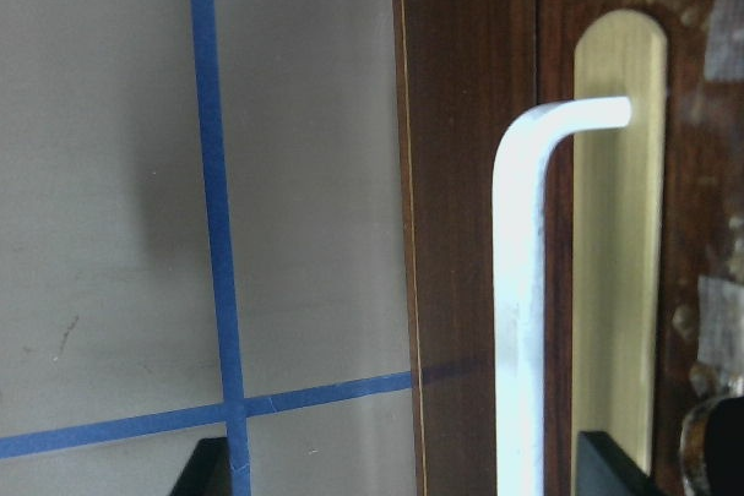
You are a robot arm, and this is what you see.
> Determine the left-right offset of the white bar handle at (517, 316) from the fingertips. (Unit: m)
About 0.028 m right, I think.
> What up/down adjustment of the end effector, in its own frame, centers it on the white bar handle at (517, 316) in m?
Around 0.041 m up, I think.
